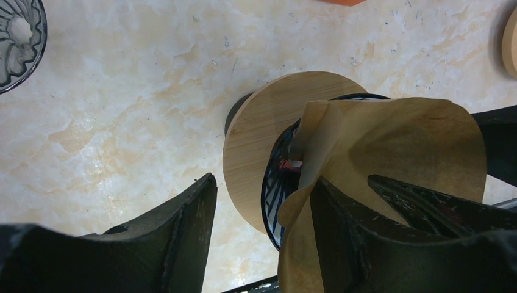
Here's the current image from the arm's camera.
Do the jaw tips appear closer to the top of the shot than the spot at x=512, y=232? yes
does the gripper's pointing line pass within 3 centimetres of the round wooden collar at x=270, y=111 yes
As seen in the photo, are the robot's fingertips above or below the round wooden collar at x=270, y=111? below
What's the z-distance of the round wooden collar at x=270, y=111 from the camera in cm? 16.4
